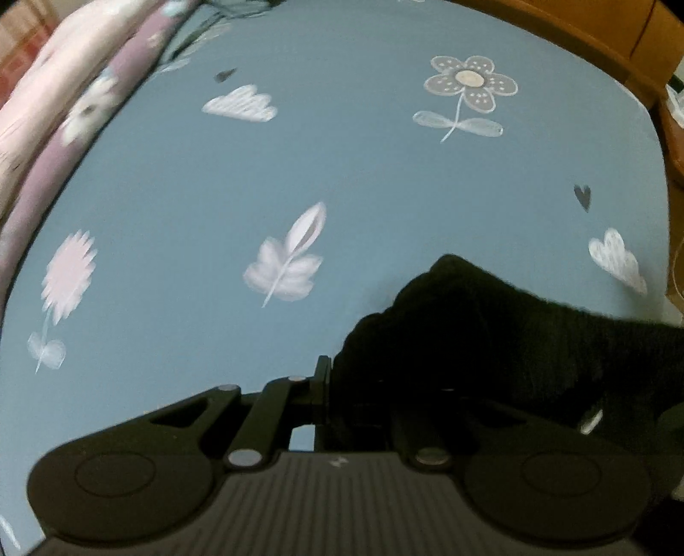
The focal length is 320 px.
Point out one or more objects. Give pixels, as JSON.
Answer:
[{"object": "folded pink quilt", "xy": [64, 107]}, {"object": "wooden headboard", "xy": [599, 30]}]

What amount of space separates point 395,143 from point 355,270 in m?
0.179

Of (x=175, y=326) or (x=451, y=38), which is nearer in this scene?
(x=175, y=326)

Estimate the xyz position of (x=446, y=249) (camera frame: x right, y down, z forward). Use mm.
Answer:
(115, -43, 335)

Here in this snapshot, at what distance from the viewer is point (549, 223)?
1.096 feet

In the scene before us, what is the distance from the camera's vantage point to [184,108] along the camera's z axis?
0.434 metres

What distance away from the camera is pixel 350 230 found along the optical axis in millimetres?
349

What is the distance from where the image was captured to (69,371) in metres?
0.333

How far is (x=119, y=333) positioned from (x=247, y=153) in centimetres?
29.1

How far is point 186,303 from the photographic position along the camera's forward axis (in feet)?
1.127

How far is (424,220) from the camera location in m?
0.346

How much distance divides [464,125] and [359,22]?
1.089ft

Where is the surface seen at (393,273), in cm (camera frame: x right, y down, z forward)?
(5.5, -1.6, 33.3)

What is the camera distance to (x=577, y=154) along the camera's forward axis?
35.8 centimetres

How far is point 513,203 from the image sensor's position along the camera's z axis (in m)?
0.344

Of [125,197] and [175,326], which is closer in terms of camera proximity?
[175,326]

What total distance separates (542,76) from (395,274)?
49.2cm

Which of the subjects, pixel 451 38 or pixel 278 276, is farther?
pixel 451 38
